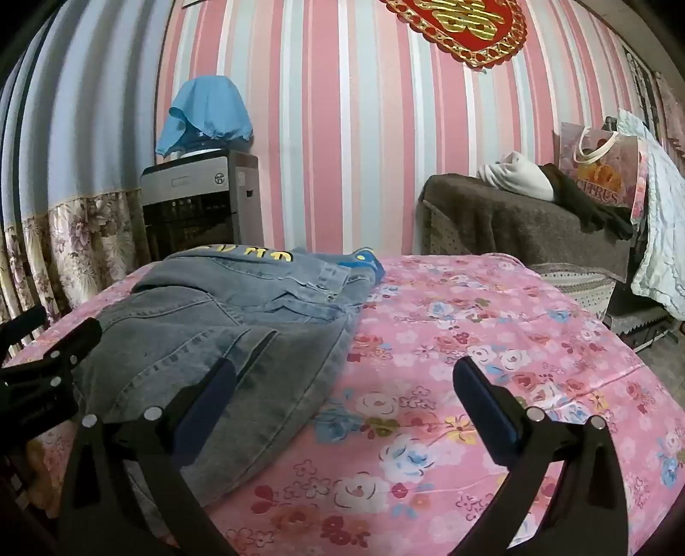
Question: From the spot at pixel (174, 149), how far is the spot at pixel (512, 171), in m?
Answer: 1.168 meters

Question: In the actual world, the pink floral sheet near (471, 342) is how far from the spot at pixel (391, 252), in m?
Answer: 0.835 meters

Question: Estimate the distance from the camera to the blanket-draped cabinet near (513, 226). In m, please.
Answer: 0.549 meters

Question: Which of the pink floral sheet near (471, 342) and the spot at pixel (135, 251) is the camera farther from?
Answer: The spot at pixel (135, 251)

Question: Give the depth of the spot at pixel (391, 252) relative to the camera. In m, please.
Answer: 1.089 meters

